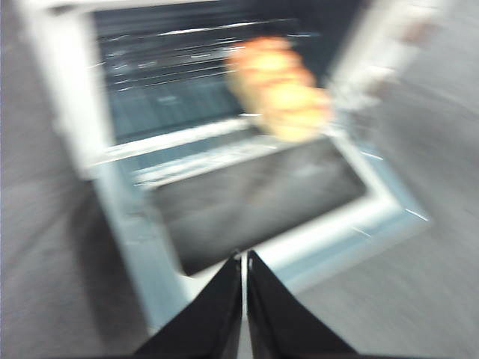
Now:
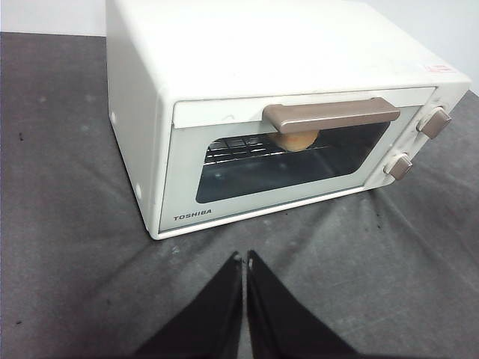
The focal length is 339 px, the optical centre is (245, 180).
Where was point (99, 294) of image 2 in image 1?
[36, 242]
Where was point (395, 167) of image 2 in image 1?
[381, 88]
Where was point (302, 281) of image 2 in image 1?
[269, 217]
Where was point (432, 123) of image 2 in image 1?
[425, 30]
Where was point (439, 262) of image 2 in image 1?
[420, 190]
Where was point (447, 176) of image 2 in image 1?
[440, 93]
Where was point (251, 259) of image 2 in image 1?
on the gripper
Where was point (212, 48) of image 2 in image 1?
out of view
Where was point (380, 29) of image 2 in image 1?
out of view
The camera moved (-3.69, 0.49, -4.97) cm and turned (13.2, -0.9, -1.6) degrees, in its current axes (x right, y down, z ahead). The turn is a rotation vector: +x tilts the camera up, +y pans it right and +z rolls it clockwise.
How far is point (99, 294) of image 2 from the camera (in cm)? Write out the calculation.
In image 1: (36, 242)
Lens distortion: small
With the camera's turn undone = (36, 242) rotated by (-13.2, 0.9, 1.6) degrees = (26, 320)
Disparity in x = 26 - 99 = -73 px
Pixels from centre = 26 - 245 = -219 px
Depth = (focal length * move right - pixels from centre * move ahead) / disparity = (339 * (-3.69) - (-219) * (-4.97)) / (-73) = (-1250.91 - 1088.43) / (-73) = -2339.34 / (-73) = 32.0 cm
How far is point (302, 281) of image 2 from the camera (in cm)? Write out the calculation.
In image 1: (269, 217)
Lens distortion: small
With the camera's turn undone = (269, 217) rotated by (-13.2, 0.9, 1.6) degrees = (274, 300)
Disparity in x = 274 - 302 = -28 px
Pixels from centre = 274 - 245 = 29 px
Depth = (focal length * move right - pixels from centre * move ahead) / disparity = (339 * (-3.69) - 29 * (-4.97)) / (-28) = (-1250.91 - (-144.13)) / (-28) = -1106.78 / (-28) = 39.5 cm
